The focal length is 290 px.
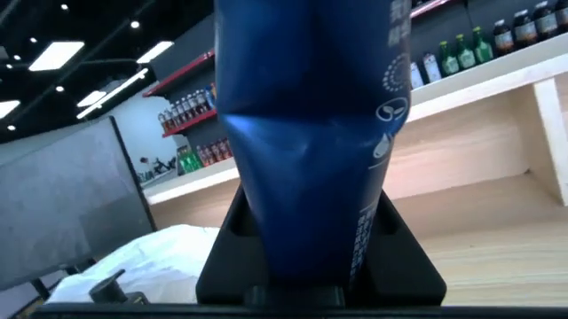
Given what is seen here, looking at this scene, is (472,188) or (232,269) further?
(472,188)

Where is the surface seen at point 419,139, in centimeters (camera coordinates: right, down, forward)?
(20.9, -2.9, 44.9)

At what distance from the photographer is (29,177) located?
606mm

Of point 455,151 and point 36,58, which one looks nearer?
point 455,151

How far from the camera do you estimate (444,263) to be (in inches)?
12.96

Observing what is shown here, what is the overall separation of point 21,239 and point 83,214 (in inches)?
6.13

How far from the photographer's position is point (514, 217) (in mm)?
343

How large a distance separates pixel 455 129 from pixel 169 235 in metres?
0.45

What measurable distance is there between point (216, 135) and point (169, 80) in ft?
1.48

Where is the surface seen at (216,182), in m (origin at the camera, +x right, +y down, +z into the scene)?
(-0.126, 0.044, 0.539)

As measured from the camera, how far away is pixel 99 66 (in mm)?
3200

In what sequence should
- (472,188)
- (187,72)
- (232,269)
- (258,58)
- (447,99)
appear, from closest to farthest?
1. (258,58)
2. (232,269)
3. (447,99)
4. (472,188)
5. (187,72)

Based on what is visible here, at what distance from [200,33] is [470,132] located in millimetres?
1835

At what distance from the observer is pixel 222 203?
669mm

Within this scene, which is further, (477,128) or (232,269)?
(477,128)

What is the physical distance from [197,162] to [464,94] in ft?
5.83

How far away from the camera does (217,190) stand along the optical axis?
0.66 metres

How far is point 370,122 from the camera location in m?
0.05

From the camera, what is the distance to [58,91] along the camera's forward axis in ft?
10.52

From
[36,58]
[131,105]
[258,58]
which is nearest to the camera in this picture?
[258,58]

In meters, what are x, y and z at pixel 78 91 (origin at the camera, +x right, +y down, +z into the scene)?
(-2.431, -0.790, 3.405)

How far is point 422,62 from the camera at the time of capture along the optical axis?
1497 millimetres

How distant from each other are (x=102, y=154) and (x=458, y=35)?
1579 mm
